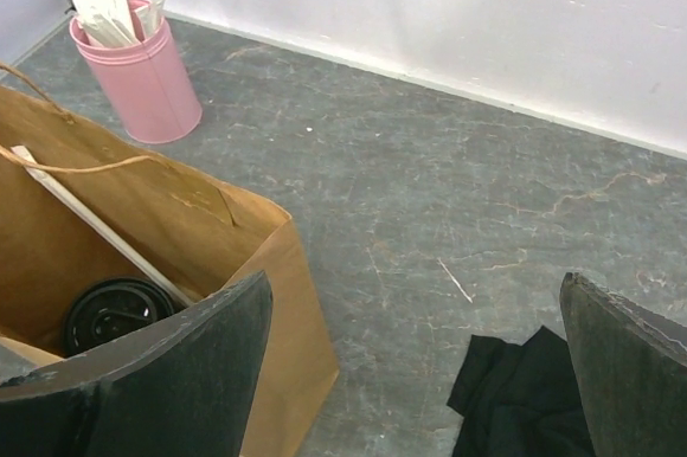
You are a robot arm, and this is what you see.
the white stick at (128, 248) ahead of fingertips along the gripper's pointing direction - 7 inches
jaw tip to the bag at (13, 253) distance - 16 inches
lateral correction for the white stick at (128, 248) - left
